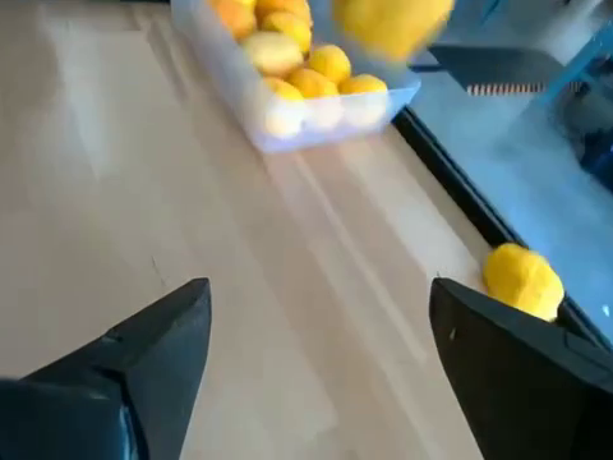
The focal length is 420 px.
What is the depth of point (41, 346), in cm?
24.1
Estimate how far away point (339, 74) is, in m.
0.440
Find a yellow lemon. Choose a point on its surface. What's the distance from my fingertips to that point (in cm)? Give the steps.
Where the fingertips would meet: at (323, 299), depth ~ 10.9 cm
Yellow lemon: at (330, 63), depth ~ 44.0 cm
Forward = object depth - fingertip depth = 44.0 - 10.9 = 33.1 cm
Right of the fingertips ~ 4.0 cm
Down from the fingertips ~ -19.3 cm
Straight-line distance = sqrt(forward**2 + right**2 + down**2) = sqrt(33.1**2 + 4.0**2 + (-19.3)**2) = 38.5 cm
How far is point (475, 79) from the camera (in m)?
2.742
